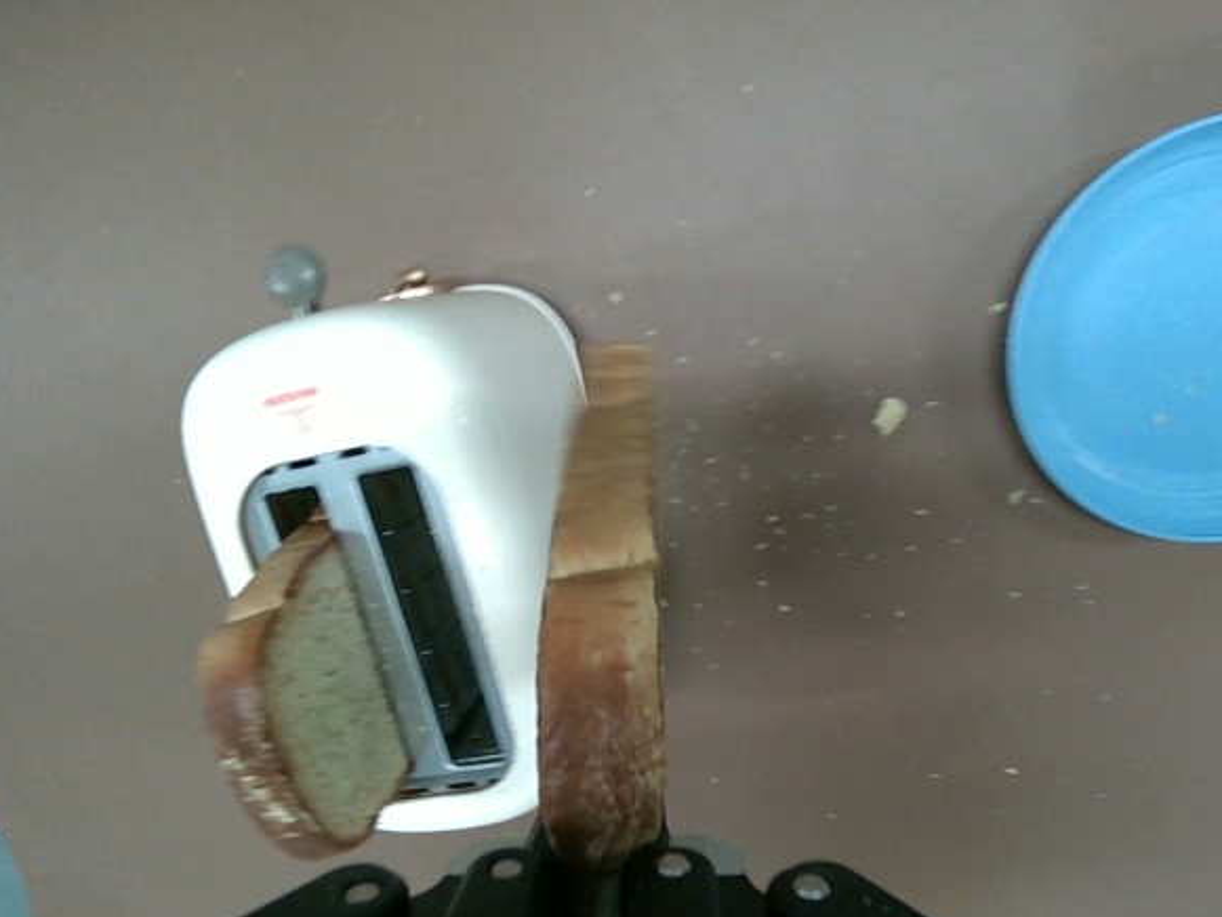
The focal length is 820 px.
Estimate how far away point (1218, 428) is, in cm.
40.2
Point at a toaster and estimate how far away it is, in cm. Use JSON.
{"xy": [379, 549], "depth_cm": 32.1}
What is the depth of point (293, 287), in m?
0.306
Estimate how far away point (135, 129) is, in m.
0.446
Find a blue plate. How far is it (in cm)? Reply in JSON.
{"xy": [1189, 329], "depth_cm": 39.2}
